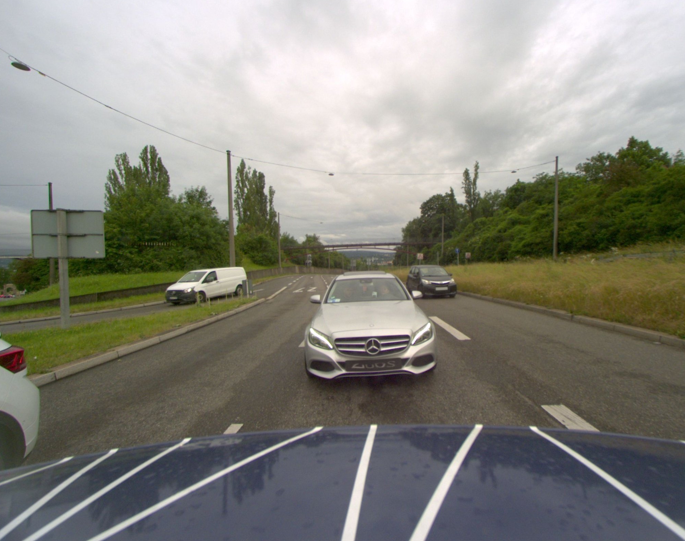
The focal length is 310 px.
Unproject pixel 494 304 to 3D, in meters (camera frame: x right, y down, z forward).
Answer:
(6.01, 1.34, 11.63)

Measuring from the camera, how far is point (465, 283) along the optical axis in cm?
1523

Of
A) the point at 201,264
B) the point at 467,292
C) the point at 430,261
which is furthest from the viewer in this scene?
the point at 430,261

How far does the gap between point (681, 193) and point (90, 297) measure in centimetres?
4282

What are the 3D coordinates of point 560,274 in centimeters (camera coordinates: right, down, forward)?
(803, 13, 1062)

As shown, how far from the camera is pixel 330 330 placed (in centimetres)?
424

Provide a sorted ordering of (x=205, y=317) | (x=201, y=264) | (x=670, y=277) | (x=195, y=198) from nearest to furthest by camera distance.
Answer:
(x=670, y=277)
(x=205, y=317)
(x=201, y=264)
(x=195, y=198)

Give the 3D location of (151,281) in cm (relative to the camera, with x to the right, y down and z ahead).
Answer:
(-1307, 76, 2329)

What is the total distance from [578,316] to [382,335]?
6555 mm

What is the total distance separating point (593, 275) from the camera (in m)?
9.01

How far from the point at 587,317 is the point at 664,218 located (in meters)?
23.1

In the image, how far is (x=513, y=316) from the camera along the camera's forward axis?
897cm

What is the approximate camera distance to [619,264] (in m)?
9.22

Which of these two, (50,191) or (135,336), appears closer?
(135,336)

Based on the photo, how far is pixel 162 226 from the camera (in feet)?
97.9

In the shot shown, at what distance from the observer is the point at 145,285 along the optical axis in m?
22.4

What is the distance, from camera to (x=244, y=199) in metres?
71.4

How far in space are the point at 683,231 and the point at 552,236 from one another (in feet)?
45.4

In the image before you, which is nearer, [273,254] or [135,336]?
[135,336]

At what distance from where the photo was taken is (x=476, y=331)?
717 centimetres

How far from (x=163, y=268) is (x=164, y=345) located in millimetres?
24441

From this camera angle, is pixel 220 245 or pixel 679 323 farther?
pixel 220 245

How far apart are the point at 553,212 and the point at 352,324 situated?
42681 millimetres
